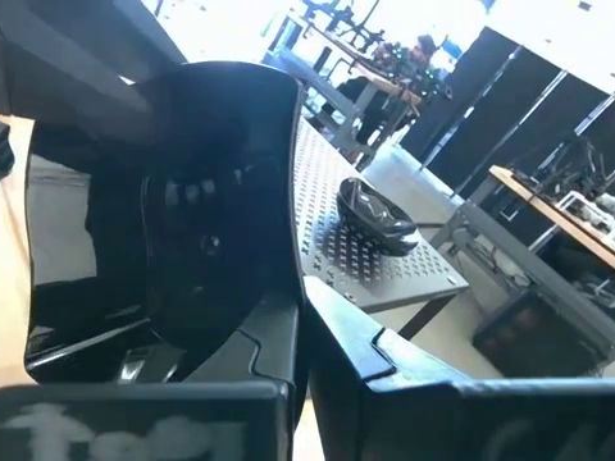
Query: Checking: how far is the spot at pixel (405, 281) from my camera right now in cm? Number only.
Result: 36.9
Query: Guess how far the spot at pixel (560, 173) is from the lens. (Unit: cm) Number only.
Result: 317.5
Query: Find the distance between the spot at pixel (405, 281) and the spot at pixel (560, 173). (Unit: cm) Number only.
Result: 332.7
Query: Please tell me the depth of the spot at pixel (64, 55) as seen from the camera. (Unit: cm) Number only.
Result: 9.3
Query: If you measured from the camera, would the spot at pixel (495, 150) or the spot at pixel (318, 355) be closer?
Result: spot at pixel (318, 355)
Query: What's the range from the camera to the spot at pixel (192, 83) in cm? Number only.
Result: 11.4
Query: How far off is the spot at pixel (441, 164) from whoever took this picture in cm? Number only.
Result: 487.8
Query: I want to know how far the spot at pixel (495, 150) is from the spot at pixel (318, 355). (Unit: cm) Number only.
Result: 490.4
